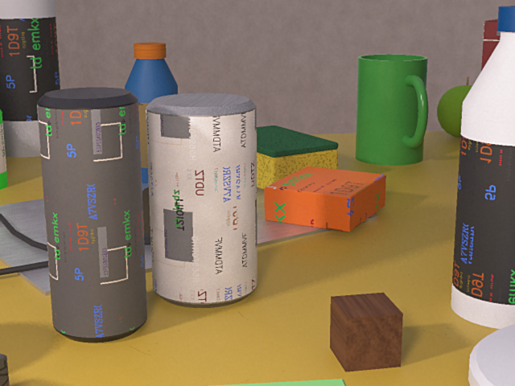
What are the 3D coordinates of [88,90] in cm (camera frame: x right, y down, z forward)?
(-9.1, -5.6, 45.4)

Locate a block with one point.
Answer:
(365,331)

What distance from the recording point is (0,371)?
1.191 feet

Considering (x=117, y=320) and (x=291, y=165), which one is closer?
(x=117, y=320)

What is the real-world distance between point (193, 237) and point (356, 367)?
0.413ft

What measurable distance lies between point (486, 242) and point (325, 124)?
10.519 feet

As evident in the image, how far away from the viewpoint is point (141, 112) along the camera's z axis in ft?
2.552

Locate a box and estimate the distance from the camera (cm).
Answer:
(325,198), 64.3 cm

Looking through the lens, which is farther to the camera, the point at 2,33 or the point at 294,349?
the point at 2,33

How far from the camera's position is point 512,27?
1.473ft

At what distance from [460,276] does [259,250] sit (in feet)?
0.557

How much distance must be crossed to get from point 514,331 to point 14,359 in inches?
10.29

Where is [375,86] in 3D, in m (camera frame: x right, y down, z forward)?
(0.121, -0.110, 0.862)

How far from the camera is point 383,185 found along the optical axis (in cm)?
70.2

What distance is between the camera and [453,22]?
10.576 ft

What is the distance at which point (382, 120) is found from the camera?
867mm

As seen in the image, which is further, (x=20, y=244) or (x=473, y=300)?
(x=20, y=244)

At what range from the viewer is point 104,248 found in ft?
1.448

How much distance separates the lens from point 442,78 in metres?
3.296
